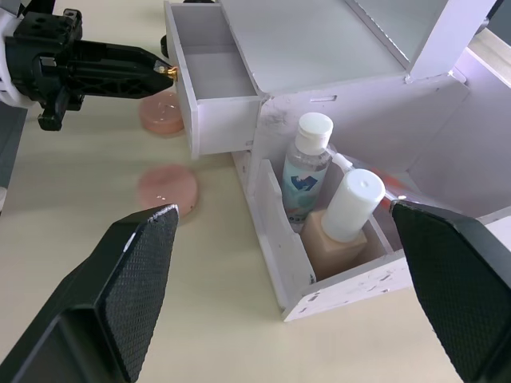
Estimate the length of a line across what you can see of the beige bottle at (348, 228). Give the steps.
Physical span ~ 3.2 cm
Opposite edges: (324, 209), (366, 242)
Span in pixels = sqrt((366 - 324)**2 + (242 - 209)**2) = 53 px
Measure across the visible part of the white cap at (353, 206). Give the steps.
Physical span ~ 2.4 cm
Opposite edges: (334, 194), (369, 217)
Span in pixels = sqrt((369 - 334)**2 + (217 - 194)**2) = 42 px
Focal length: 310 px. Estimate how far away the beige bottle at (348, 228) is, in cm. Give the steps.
Depth = focal length * physical span / span in pixels = 310 * 3.2 / 53 = 18.7 cm
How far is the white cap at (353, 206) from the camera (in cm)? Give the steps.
Depth = focal length * physical span / span in pixels = 310 * 2.4 / 42 = 17.7 cm
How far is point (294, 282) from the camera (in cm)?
21.3
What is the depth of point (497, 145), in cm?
23.5
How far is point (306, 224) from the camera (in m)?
0.22
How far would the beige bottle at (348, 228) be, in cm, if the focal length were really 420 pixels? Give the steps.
Depth = focal length * physical span / span in pixels = 420 * 3.2 / 53 = 25.4 cm
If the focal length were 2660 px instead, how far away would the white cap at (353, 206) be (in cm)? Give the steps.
Depth = focal length * physical span / span in pixels = 2660 * 2.4 / 42 = 152.0 cm
